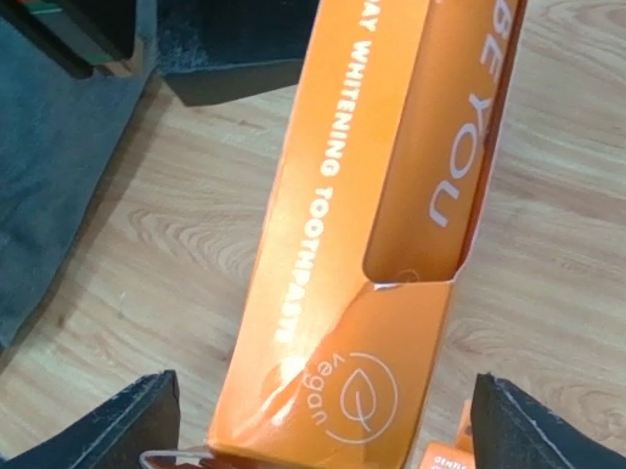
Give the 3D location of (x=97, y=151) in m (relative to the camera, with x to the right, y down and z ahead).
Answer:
(-0.135, -0.051, 0.504)

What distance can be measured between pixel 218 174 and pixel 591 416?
26.5 cm

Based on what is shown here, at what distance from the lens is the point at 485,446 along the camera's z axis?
0.127m

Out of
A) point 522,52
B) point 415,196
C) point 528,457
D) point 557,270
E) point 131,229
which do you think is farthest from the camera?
point 131,229

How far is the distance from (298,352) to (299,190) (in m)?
0.026

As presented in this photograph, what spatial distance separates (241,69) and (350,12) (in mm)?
48

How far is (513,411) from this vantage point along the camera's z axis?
0.394ft

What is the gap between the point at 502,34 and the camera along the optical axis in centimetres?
13.4

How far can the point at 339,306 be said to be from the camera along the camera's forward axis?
4.72 inches

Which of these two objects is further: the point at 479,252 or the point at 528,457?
the point at 479,252

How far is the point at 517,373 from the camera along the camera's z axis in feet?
1.205

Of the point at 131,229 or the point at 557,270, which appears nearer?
the point at 557,270

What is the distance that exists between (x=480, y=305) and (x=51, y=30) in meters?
0.275

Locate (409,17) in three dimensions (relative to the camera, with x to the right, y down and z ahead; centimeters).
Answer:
(1.5, -3.4, 12.8)

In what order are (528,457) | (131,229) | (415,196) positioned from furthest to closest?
(131,229) > (415,196) > (528,457)

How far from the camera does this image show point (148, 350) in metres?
0.454

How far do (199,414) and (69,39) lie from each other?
0.958 feet

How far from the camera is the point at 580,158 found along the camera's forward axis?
0.406 meters

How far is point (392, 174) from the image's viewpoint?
122 millimetres

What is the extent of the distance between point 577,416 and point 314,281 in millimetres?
267

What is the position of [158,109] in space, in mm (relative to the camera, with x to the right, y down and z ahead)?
(-103, -82, 539)

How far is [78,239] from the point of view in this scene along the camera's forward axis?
0.515 meters
